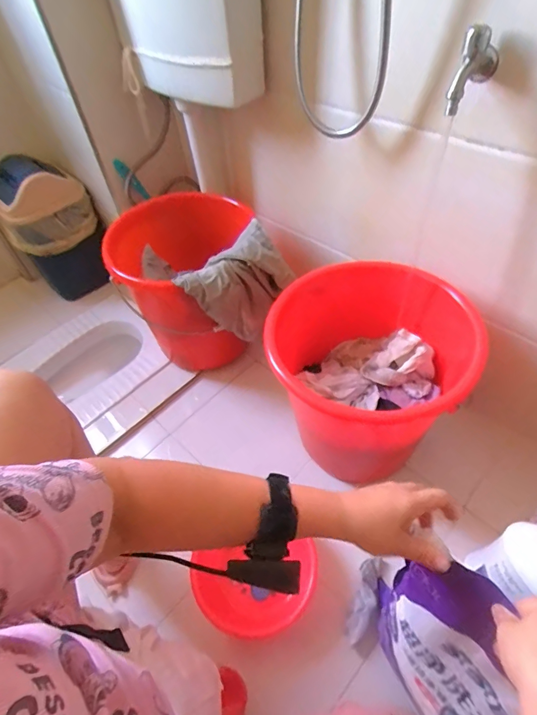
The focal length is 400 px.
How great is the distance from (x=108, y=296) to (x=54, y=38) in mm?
655

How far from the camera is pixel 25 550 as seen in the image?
0.815 feet

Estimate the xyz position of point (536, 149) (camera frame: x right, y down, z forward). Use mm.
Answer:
(376, -293, 562)

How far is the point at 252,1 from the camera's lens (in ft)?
2.223

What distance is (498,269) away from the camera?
69.1cm

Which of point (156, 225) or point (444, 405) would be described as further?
point (156, 225)

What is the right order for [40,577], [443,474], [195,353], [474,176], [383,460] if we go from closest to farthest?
[40,577], [474,176], [383,460], [443,474], [195,353]

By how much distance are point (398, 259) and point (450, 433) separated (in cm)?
40.2

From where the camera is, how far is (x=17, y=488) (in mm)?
263

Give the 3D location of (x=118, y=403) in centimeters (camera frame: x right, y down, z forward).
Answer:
(-38.3, 11.8, 102.1)

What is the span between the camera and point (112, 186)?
1.003 meters

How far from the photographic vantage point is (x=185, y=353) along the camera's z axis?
1.074 meters

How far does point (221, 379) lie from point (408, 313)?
19.88 inches

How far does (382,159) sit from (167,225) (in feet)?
1.662

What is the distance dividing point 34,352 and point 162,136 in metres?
0.687

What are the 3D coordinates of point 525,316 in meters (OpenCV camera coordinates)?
(0.453, -0.072, 0.706)

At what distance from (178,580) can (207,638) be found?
110 mm

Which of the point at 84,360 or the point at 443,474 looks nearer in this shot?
the point at 443,474

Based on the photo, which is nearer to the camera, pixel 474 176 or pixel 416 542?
pixel 416 542

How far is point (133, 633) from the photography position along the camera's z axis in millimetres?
575

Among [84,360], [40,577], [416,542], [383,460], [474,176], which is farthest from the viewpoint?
[84,360]

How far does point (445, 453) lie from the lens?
87.2cm

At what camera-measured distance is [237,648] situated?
713 millimetres
